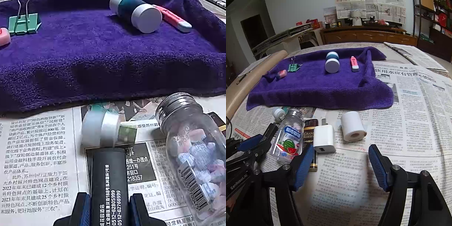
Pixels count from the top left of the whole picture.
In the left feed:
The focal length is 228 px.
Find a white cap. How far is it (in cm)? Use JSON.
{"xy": [99, 128], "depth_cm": 13.7}
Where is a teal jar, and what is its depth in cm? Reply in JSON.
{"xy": [135, 10], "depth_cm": 23.3}
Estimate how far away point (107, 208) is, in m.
0.116
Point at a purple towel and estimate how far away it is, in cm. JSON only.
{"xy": [83, 64], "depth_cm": 15.6}
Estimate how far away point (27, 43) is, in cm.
23.8
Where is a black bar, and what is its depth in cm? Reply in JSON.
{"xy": [109, 208], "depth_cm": 11.7}
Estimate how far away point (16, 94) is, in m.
0.156
